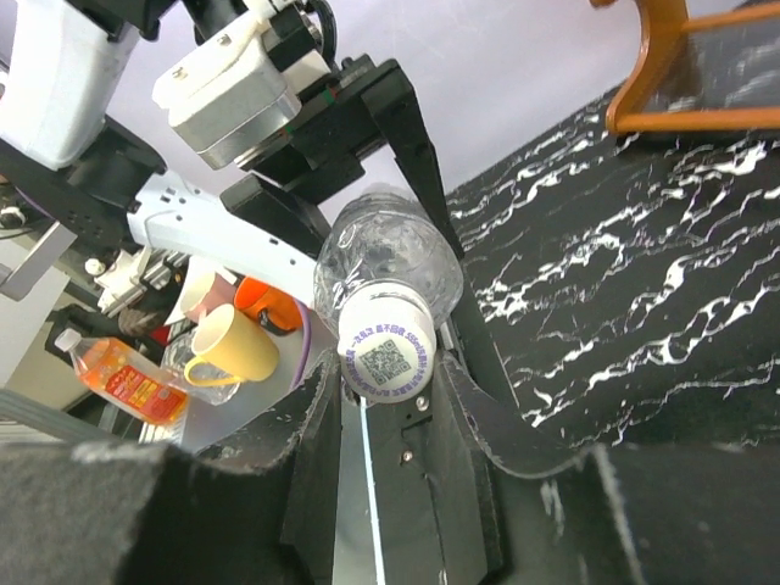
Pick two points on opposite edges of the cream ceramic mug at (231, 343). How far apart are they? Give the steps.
Actual size: about 10.7 cm
Endpoints: (191, 347), (272, 340)
Size in the image = sqrt((272 - 191)^2 + (347 - 340)^2) = 81 px
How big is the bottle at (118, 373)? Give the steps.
Actual size: about 21.5 cm
Endpoints: (58, 335), (182, 413)
Size in the image = sqrt((182 - 58)^2 + (413 - 335)^2) = 146 px
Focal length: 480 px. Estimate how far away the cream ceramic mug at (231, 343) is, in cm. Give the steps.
Depth = focal length * actual size / size in the image = 480 * 10.7 / 81 = 63.4 cm
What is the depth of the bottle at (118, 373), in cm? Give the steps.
Depth = focal length * actual size / size in the image = 480 * 21.5 / 146 = 70.7 cm
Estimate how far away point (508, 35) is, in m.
0.62
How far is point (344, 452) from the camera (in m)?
0.08
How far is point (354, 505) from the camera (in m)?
0.10
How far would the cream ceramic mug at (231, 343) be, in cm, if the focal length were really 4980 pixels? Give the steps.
Depth = focal length * actual size / size in the image = 4980 * 10.7 / 81 = 657.9 cm
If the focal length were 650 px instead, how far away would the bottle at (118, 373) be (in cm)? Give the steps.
Depth = focal length * actual size / size in the image = 650 * 21.5 / 146 = 95.7 cm
